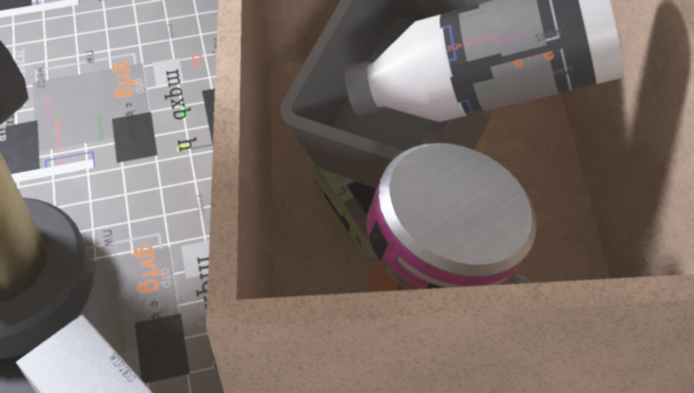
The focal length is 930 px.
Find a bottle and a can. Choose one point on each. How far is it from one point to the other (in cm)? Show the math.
Bottle: at (490, 58), depth ≈ 49.9 cm
Can: at (449, 219), depth ≈ 47.0 cm
Difference in the image plane ≈ 8.9 cm
Depth difference = 49.9 - 47.0 = 2.9 cm
Distance = √(difference in the image plane² + depth difference²) = √(8.9² + 2.9²) = 9.4 cm
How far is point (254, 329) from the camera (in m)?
0.39
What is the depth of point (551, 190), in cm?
69.8
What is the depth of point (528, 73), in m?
0.50
